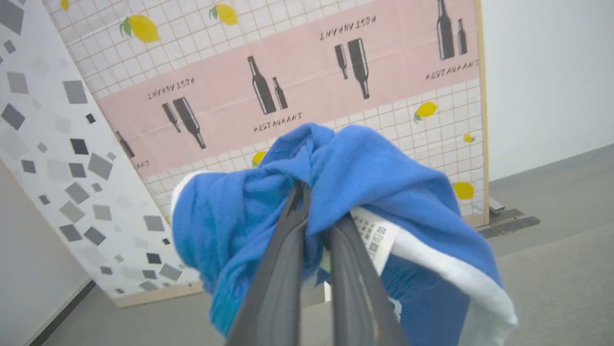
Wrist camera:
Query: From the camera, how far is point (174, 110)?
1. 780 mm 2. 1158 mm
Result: 1. 780 mm
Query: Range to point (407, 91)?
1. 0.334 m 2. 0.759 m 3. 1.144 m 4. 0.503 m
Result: 2. 0.759 m
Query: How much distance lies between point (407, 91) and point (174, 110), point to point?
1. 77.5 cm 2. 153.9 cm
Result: 1. 77.5 cm
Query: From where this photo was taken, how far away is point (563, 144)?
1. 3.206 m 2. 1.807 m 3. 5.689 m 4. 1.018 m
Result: 4. 1.018 m
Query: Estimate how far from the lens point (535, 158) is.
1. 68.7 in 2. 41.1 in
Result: 2. 41.1 in
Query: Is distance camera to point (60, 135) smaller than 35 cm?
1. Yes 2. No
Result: 2. No
